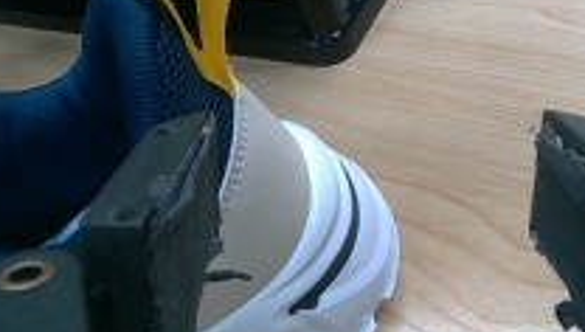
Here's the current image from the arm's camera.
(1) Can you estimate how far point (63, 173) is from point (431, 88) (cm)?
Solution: 13.5 cm
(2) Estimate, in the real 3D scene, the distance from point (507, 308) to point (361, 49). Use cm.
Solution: 12.9 cm
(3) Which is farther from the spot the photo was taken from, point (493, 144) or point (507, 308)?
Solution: point (493, 144)
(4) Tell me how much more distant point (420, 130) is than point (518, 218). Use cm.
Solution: 3.4 cm
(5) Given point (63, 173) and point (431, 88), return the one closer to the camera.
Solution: point (63, 173)
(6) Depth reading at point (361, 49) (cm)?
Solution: 25.8 cm
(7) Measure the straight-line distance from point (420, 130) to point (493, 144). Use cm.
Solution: 2.7 cm
